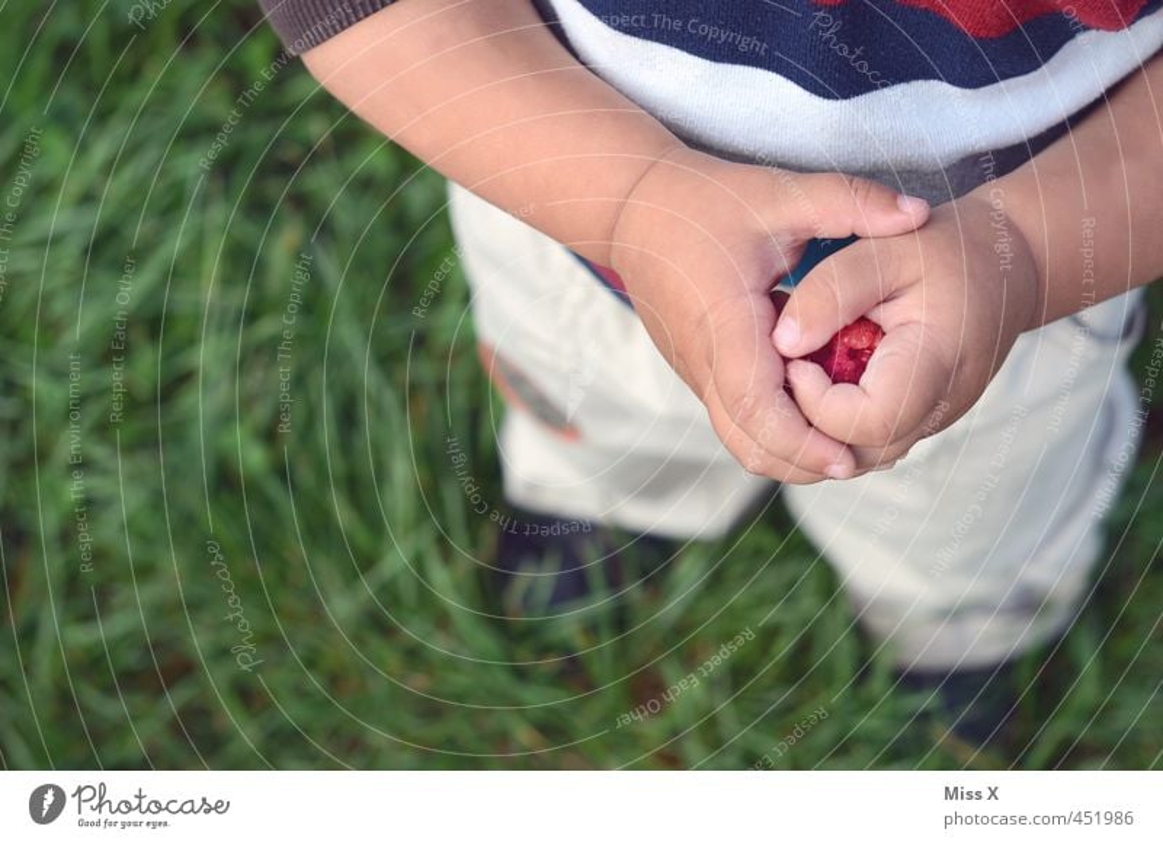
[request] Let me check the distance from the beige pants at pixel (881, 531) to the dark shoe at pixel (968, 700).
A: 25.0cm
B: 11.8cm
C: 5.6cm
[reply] B: 11.8cm
